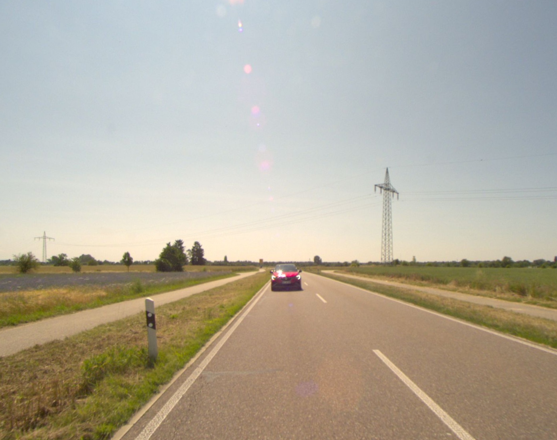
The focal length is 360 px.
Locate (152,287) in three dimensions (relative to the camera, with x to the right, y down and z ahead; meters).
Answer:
(-8.49, 4.61, 24.23)

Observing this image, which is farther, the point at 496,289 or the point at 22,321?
the point at 496,289

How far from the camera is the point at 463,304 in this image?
46.4ft

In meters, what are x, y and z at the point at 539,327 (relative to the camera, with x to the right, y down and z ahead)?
(7.05, 2.89, 9.30)

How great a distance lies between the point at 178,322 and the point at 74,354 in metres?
4.06

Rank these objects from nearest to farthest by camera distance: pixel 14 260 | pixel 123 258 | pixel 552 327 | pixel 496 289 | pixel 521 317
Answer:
pixel 552 327 → pixel 521 317 → pixel 496 289 → pixel 14 260 → pixel 123 258

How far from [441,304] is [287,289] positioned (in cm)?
1171

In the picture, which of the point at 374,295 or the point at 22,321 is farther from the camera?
the point at 374,295

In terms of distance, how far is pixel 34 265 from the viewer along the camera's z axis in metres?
69.3

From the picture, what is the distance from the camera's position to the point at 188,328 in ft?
31.4

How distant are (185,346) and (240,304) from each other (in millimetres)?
7265

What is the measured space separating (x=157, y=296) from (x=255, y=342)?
15.6 meters

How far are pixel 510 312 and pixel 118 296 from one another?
715 inches

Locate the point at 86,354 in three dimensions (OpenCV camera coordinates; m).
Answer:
(-3.98, 2.80, 7.27)

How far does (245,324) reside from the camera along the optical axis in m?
10.0

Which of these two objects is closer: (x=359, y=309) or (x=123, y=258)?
(x=359, y=309)

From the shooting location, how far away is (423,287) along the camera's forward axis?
85.9ft

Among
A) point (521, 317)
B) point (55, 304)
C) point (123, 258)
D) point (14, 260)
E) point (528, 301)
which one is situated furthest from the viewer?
point (123, 258)

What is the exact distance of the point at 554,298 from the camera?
15270mm

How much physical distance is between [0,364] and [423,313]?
1088 cm

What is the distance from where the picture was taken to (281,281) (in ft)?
67.8

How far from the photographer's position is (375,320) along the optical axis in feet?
32.8

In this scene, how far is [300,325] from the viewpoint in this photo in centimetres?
940
